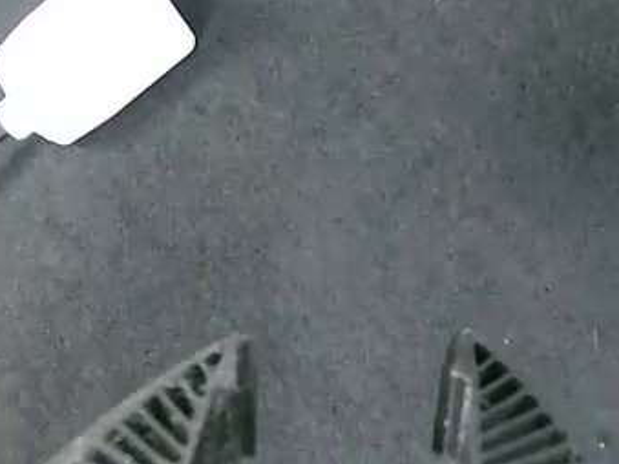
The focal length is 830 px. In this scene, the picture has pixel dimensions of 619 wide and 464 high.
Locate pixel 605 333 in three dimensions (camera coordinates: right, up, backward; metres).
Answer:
(0.066, -0.023, -0.186)

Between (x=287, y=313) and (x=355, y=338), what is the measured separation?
0.019 meters

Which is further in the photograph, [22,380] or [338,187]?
[22,380]

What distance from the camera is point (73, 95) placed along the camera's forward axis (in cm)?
22.1

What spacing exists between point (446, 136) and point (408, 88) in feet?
0.051

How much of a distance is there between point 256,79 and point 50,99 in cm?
5.5

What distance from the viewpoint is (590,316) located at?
18.7 centimetres

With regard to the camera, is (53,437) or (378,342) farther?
(53,437)

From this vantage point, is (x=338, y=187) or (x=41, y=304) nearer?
(x=338, y=187)

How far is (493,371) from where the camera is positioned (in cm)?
12.1

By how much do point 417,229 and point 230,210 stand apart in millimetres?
49

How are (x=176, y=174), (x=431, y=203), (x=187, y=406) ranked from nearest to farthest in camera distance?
(x=187, y=406)
(x=431, y=203)
(x=176, y=174)

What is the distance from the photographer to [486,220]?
0.196 meters

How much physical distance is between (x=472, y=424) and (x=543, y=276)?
9.1cm

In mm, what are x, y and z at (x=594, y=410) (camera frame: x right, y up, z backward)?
(64, -40, -185)

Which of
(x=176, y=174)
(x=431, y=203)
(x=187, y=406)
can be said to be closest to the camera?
(x=187, y=406)

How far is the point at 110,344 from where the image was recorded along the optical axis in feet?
0.731

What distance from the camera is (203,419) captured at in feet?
0.358

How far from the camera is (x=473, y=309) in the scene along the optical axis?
0.195m

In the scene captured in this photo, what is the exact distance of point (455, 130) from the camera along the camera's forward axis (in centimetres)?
20.0

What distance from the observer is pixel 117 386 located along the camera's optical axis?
221 millimetres

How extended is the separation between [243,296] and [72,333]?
51 millimetres

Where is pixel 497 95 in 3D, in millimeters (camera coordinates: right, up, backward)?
(45, 32, -198)
